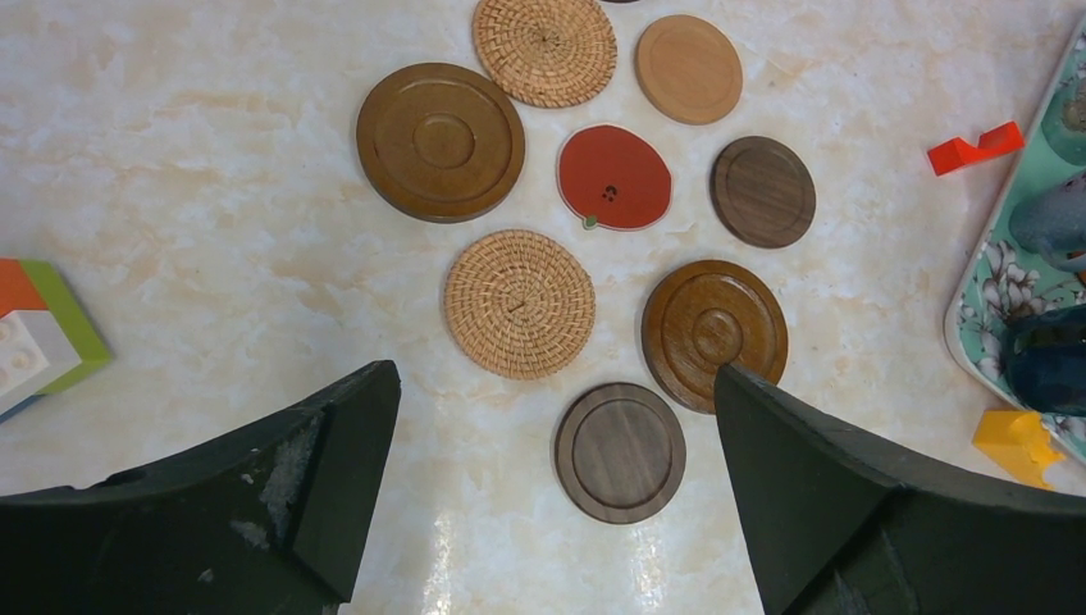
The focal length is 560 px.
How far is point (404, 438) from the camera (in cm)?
33.5
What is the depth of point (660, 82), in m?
0.42
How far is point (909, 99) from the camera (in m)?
0.48
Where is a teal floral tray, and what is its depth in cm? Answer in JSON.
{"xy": [1012, 287], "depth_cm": 46.8}
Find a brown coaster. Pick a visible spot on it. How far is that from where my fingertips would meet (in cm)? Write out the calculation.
Where the fingertips would meet: pixel (552, 379), depth: about 14.9 cm
Brown coaster: pixel (439, 121), depth: about 36.8 cm
Forward = object depth - fingertip depth = 36.8 - 14.9 = 21.9 cm
Right of the fingertips: about -7.5 cm
Down from the fingertips: about -14.4 cm
Total distance = sqrt(forward^2 + right^2 + down^2) = sqrt(21.9^2 + (-7.5)^2 + (-14.4)^2) = 27.3 cm
